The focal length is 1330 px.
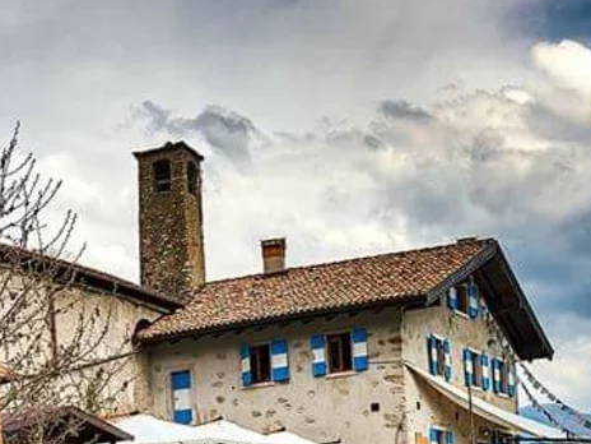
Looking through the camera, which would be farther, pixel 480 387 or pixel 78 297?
pixel 480 387

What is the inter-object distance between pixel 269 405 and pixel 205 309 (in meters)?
3.12

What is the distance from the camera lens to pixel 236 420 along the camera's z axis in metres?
32.5

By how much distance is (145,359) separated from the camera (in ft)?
111

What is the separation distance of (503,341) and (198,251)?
29.3 ft

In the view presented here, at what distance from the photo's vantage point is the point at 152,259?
36.2m

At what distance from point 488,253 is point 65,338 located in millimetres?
10801

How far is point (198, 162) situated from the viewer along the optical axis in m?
36.6

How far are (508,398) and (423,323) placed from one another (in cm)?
717

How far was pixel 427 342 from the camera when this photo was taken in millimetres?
31918

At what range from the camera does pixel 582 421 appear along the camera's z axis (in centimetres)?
3372

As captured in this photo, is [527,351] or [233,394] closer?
[233,394]

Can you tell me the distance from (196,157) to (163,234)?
2.29 m

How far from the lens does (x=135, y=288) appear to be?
106 ft

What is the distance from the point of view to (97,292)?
1211 inches

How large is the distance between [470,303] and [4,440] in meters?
19.9

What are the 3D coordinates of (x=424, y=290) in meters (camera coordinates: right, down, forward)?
(2.85, 1.53, 30.24)

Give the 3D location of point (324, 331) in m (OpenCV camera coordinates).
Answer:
(0.66, 2.59, 31.88)

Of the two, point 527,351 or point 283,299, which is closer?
point 283,299

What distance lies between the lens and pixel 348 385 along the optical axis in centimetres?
3122

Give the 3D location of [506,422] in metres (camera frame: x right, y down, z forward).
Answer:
(5.04, 4.85, 32.84)
